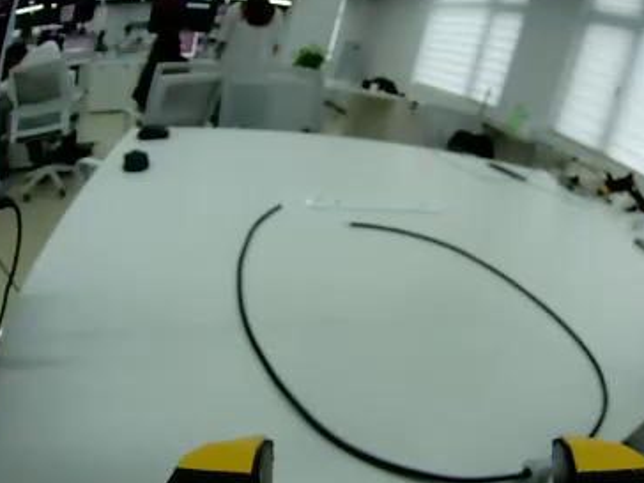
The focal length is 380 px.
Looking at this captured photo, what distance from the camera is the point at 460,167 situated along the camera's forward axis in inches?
35.68

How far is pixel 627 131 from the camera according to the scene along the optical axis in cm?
183.7

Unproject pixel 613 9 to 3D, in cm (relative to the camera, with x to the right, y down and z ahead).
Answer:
(195.1, -181.3, 172.3)

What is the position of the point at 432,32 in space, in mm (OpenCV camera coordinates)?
(1133, -2460, 3737)

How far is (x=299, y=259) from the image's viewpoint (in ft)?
1.517

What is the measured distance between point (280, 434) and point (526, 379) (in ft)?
0.768

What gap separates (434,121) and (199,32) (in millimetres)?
2286

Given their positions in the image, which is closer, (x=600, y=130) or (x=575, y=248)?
(x=575, y=248)

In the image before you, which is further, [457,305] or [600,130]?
[600,130]

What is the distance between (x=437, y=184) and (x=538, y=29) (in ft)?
9.216

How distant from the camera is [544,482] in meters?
0.204

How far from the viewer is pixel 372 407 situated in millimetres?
276

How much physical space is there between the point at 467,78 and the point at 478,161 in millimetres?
2869

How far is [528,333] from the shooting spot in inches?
14.18

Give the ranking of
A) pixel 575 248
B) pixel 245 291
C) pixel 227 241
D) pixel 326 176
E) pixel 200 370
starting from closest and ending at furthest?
pixel 200 370, pixel 245 291, pixel 227 241, pixel 575 248, pixel 326 176

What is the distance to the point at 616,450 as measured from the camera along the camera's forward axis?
0.067 m

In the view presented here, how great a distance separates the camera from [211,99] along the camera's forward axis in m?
1.300
